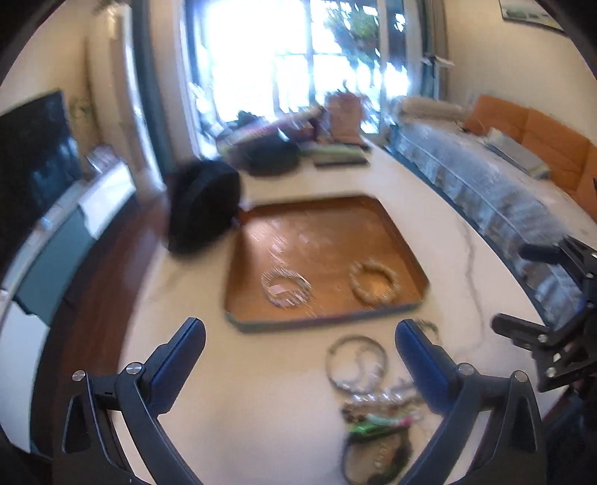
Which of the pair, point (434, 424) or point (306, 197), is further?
point (306, 197)

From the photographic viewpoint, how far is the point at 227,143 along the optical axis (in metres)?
0.59

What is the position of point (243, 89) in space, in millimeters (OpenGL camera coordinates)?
(-748, 2157, -2406)

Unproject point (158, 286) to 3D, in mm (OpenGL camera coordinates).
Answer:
(-214, -51, -299)

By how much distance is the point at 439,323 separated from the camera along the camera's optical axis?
0.23 metres

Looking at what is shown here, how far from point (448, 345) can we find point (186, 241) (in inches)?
14.65

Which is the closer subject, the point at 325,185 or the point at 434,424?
the point at 434,424

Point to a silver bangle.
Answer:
(356, 364)

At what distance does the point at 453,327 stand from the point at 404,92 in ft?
8.44

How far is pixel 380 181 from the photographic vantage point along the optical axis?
510 millimetres

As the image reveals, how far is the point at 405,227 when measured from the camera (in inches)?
14.64

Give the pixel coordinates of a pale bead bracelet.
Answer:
(374,281)

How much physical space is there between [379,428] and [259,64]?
11.198 ft

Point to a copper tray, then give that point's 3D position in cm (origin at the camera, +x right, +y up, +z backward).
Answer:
(392, 228), at (15.3, 4.1, -35.7)

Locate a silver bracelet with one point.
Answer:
(286, 288)

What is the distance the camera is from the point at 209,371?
0.21 metres

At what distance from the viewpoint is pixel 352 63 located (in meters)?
1.81

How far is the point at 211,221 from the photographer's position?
0.33 m

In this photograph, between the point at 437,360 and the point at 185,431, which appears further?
the point at 185,431

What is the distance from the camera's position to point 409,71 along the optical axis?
1.58 meters

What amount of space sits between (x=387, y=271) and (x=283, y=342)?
0.530 feet
